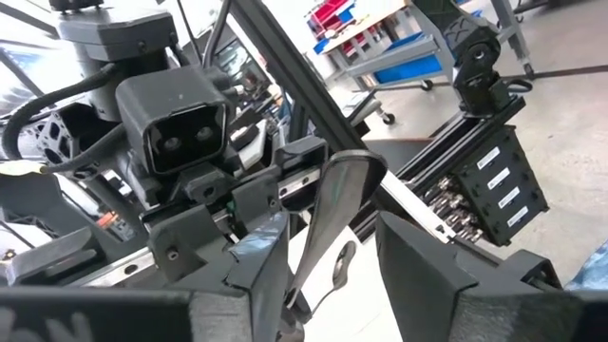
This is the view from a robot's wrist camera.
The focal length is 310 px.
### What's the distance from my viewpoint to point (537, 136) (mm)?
1600 millimeters

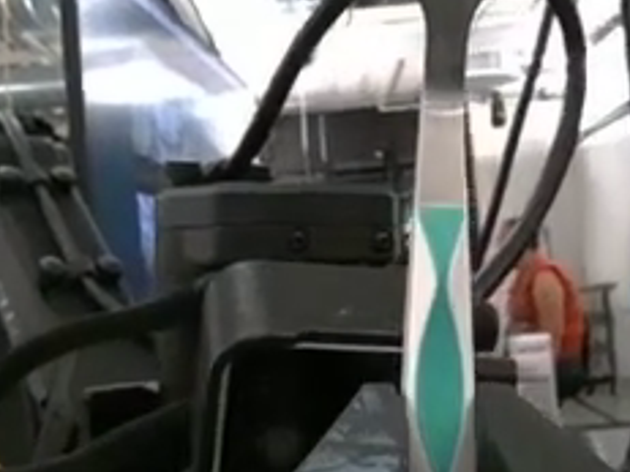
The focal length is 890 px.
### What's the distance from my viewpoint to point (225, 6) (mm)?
3790 millimeters

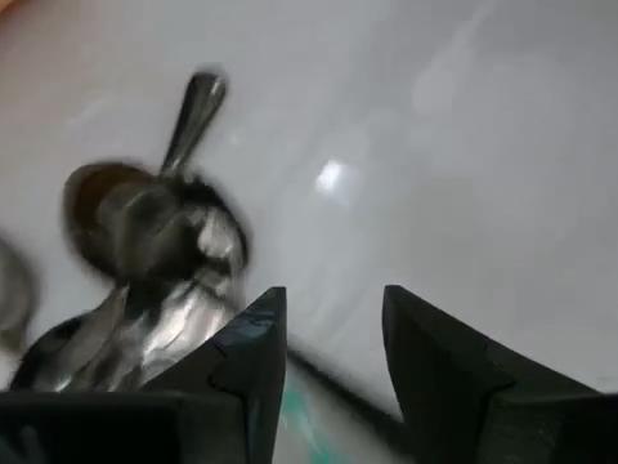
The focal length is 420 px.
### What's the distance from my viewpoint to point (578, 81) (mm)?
222 millimeters

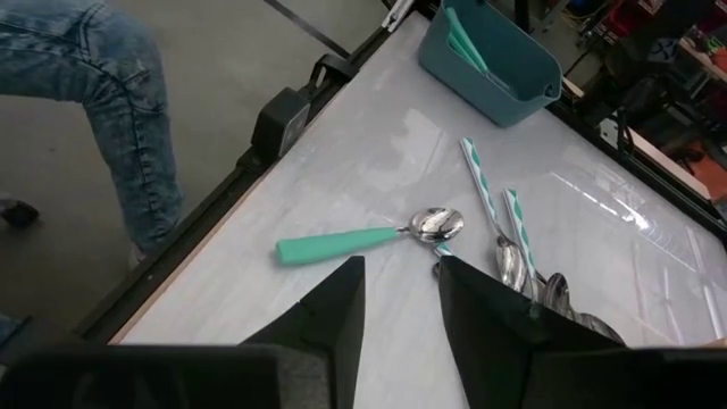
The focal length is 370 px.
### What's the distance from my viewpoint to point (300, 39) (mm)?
1783 millimeters

